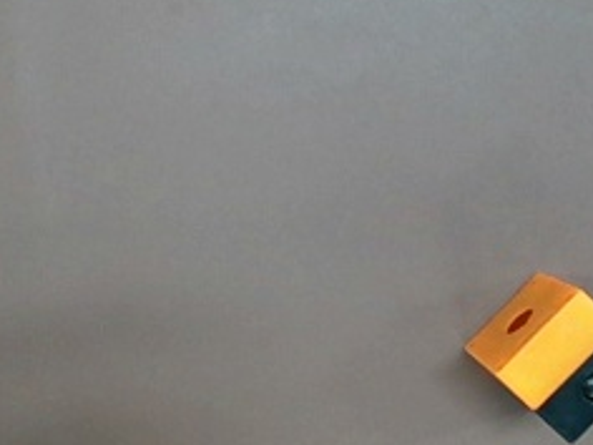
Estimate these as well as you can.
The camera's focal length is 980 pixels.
The orange block at (551, 330): how wide in centimeters?
6.9
